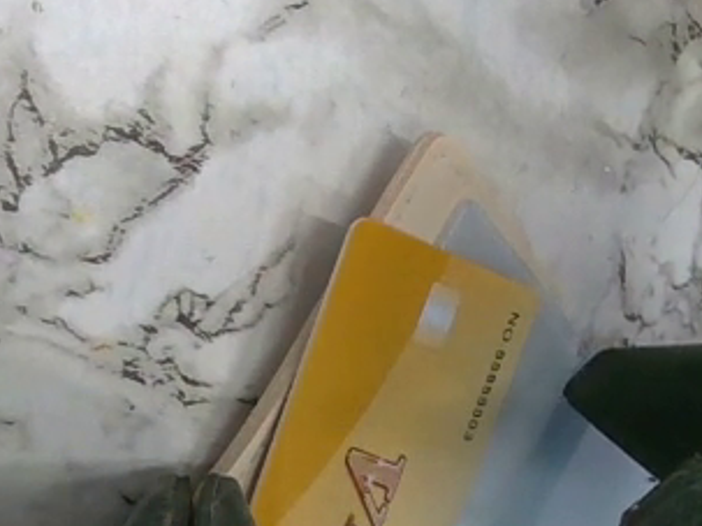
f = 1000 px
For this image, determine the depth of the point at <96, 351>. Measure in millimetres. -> 132 millimetres
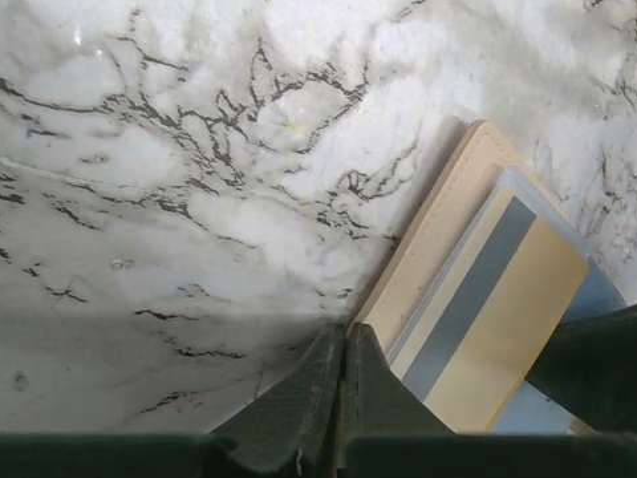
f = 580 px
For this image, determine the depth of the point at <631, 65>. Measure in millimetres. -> 210 millimetres
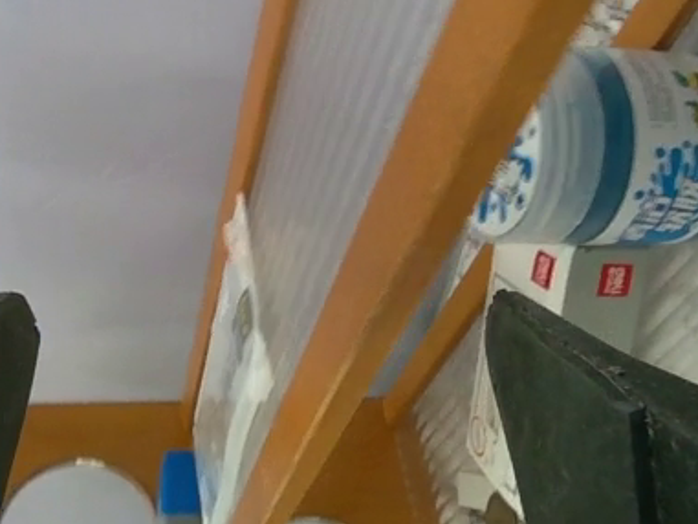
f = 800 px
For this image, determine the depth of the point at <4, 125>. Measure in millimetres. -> 438 millimetres
